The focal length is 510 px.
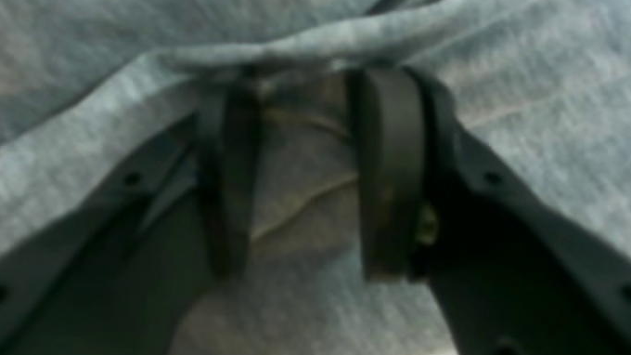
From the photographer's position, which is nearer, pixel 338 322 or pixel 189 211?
pixel 189 211

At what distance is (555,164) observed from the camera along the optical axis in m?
0.109

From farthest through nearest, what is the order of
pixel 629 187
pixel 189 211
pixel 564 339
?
pixel 629 187 → pixel 189 211 → pixel 564 339

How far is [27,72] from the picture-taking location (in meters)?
0.107

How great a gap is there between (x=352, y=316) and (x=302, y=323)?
12 mm

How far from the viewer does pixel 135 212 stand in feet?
0.259

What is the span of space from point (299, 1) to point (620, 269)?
74 millimetres

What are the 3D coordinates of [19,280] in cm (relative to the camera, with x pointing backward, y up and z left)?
(-6.4, -1.2, 3.7)

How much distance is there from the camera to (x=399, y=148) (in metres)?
0.084

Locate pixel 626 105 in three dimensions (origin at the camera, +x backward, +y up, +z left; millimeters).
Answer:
(-106, 15, -67)

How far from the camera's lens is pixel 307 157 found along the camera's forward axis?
10.9 cm

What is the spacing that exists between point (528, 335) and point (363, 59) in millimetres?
60

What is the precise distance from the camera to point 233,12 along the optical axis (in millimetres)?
103

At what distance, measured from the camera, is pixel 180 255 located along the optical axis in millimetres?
88

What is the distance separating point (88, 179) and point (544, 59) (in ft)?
0.332

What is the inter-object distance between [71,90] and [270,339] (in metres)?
0.072

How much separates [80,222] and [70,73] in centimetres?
5.0

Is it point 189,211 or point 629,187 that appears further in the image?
point 629,187

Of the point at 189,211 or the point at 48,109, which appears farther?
the point at 48,109

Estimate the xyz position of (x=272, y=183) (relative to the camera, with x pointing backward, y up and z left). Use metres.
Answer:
(-0.110, -0.001, 0.009)

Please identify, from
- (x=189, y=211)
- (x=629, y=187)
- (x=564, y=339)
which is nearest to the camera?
(x=564, y=339)

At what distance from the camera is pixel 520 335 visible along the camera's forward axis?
0.073 meters

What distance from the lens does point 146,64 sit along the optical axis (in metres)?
0.107
